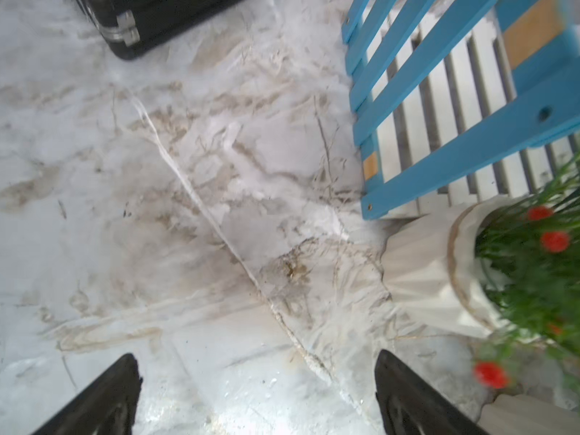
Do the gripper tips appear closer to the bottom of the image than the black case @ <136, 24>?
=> yes
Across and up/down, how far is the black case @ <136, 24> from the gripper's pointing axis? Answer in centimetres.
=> 10.4 left, 13.8 up
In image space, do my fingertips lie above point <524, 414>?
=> yes
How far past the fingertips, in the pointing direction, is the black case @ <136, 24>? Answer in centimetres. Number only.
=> 19.8
